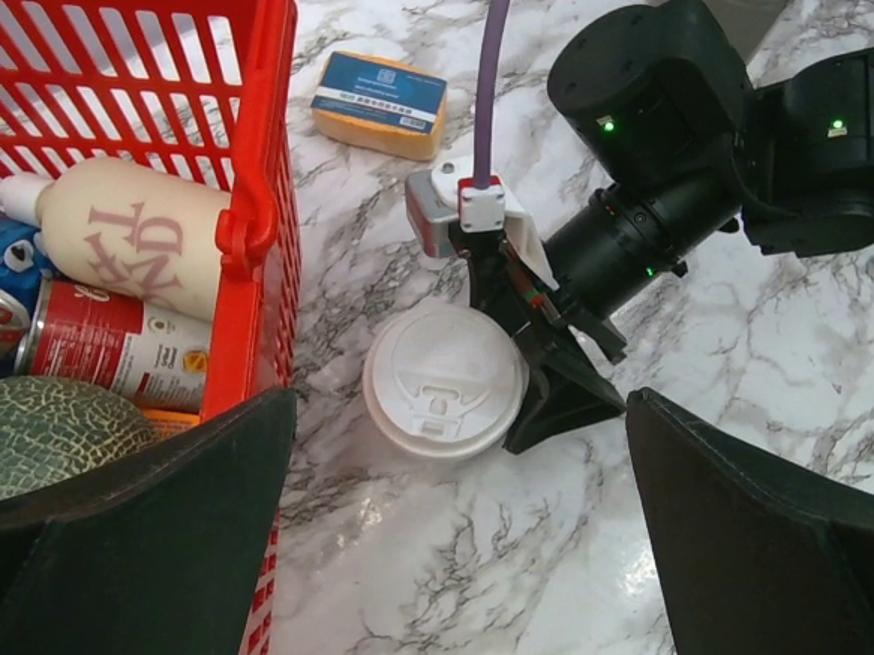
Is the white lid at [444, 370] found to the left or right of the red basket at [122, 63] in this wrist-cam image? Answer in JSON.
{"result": "right"}
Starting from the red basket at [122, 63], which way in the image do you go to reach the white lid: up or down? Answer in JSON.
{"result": "down"}
